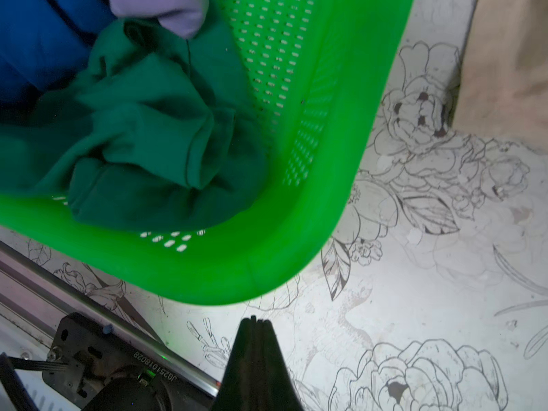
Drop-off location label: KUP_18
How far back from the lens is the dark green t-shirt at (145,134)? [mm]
approx. 111 mm
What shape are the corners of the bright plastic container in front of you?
The corner in view is rounded.
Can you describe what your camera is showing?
A bright green plastic basket holding dark green, blue and lilac fabric sits on a white surface with a floral line pattern, with a beige item at the upper right and some black and metal equipment at the lower left.
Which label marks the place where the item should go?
The item should go to the location labelled KUP_18.
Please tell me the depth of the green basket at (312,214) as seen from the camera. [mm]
approx. 99 mm
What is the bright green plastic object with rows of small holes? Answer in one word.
Basket
